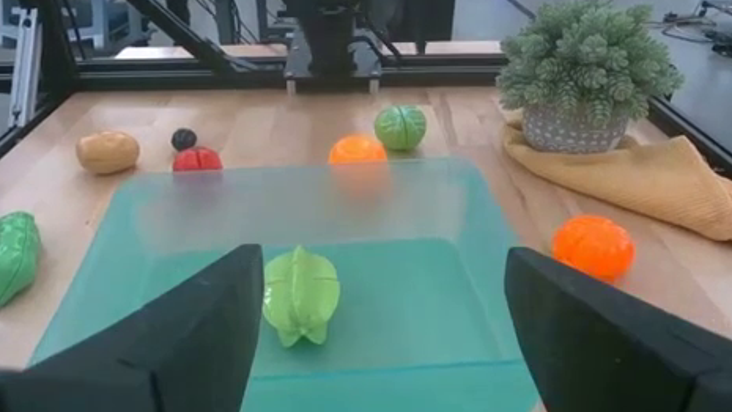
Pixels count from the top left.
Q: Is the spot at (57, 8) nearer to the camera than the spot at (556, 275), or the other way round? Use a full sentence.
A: Measured from the camera, the closer of the spot at (556, 275) and the spot at (57, 8) is the spot at (556, 275).
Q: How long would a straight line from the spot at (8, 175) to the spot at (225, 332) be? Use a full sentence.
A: A straight line from the spot at (8, 175) to the spot at (225, 332) would be 52.1 cm long.
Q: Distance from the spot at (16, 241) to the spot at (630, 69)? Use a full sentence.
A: A string stretched from the spot at (630, 69) to the spot at (16, 241) would measure 49.1 cm.
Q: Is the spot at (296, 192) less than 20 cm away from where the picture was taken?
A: no
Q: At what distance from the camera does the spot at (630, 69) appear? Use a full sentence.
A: The image puts the spot at (630, 69) at a depth of 42.3 cm.
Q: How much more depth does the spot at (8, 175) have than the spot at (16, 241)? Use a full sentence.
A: Relative to the spot at (16, 241), the spot at (8, 175) is further back by 12.6 cm.
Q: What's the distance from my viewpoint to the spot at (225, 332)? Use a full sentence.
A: The camera sees the spot at (225, 332) at a depth of 8.1 cm.
